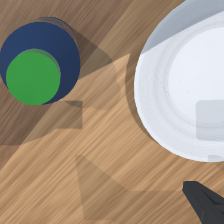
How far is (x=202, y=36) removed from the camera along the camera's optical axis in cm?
30.8

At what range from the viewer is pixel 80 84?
12.28 inches

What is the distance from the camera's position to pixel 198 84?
323 mm

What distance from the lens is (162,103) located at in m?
0.32

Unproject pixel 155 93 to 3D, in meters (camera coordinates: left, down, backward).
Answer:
(-0.040, -0.017, -0.313)

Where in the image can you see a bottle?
(37, 63)

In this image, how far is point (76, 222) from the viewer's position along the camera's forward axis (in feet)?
1.20

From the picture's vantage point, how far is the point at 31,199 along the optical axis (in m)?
0.35

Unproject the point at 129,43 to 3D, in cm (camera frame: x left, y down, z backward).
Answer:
(-1.5, -6.4, -30.5)

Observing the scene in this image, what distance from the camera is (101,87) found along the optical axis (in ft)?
1.03

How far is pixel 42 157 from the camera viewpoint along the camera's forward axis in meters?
0.33
